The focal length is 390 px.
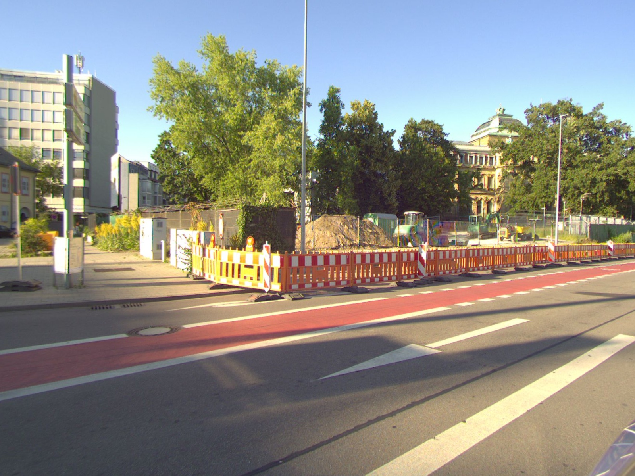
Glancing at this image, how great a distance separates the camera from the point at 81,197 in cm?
7065

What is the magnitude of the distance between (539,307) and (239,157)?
37517mm

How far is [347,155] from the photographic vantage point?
46.6 meters

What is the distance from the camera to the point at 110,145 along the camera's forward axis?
79.4 meters

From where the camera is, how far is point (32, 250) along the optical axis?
1939 centimetres

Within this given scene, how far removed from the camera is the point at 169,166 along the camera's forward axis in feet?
157

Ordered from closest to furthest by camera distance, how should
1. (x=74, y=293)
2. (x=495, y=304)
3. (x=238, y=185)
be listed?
1. (x=495, y=304)
2. (x=74, y=293)
3. (x=238, y=185)

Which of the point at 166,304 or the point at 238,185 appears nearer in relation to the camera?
the point at 166,304

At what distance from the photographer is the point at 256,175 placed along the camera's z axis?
129 ft

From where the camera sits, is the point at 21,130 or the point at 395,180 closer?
the point at 395,180

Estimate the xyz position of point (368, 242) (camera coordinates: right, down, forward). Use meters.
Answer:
(3.24, 0.30, 24.69)

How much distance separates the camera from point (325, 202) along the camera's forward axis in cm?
4878

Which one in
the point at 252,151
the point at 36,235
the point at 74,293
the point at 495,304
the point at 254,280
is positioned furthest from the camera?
the point at 252,151

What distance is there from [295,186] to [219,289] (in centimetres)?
5492

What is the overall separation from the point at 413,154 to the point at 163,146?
105 feet

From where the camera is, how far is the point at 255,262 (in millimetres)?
10188

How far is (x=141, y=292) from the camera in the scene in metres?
9.68

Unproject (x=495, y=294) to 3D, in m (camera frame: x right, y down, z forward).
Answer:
(4.60, 1.39, 10.12)

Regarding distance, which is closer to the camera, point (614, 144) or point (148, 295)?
point (148, 295)

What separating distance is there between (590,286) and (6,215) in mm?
64737

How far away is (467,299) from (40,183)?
226 feet

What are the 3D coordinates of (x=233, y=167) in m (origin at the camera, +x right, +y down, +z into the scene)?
(-9.15, -7.48, 43.15)

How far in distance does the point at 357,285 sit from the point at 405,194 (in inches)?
1647
